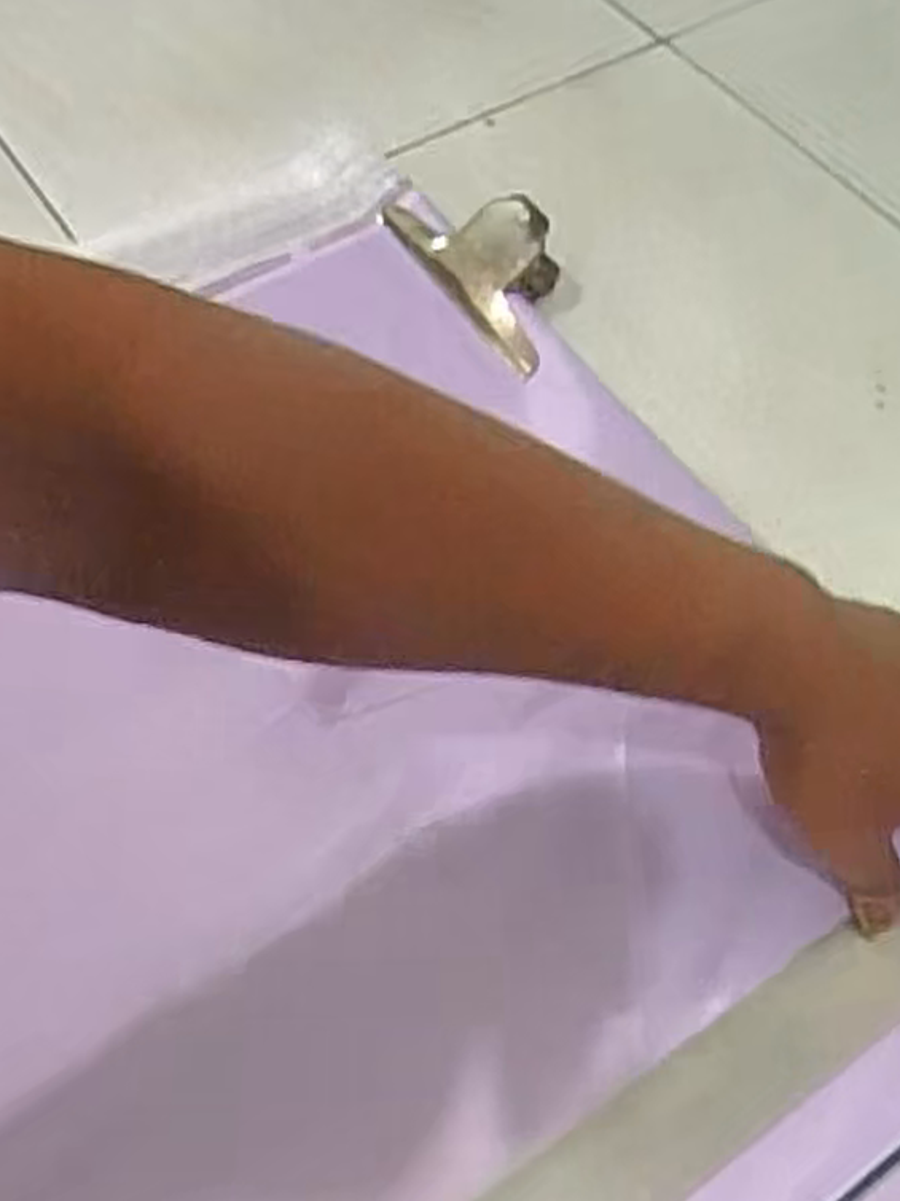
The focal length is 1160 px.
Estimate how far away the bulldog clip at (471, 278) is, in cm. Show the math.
Edges: (388, 199), (539, 366)
Actual size ≈ 12.1 cm
Apparent size = √((539 − 388)² + (366 − 199)²) = 225 px
Depth = focal length × actual size ÷ apparent size = 1160 × 12.1 ÷ 225 = 62.4 cm
